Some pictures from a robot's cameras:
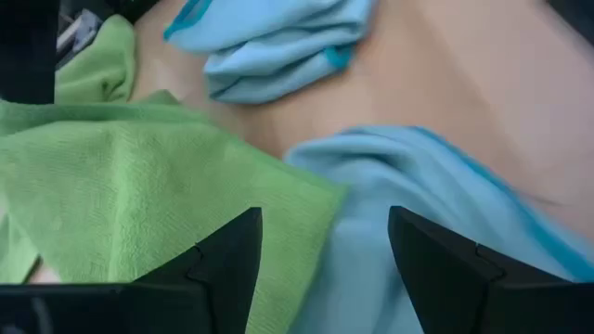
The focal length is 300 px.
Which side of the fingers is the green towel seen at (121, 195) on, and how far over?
9.5 cm left
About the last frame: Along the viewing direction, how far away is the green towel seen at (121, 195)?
14.2 cm
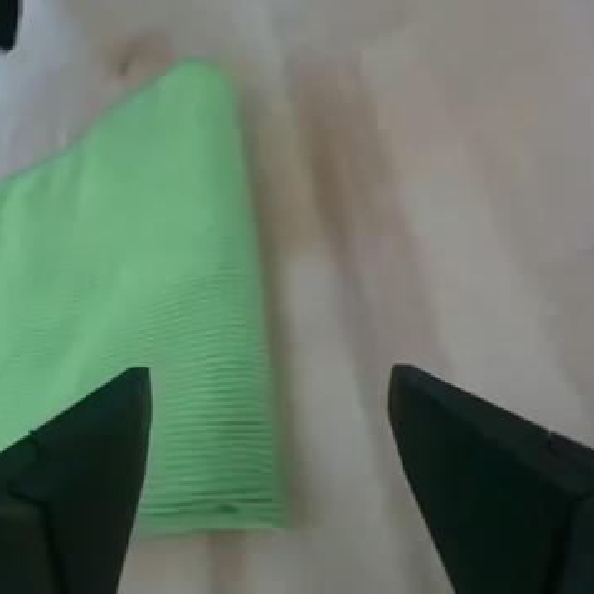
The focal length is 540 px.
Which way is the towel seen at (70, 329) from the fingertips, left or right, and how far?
6.4 cm left
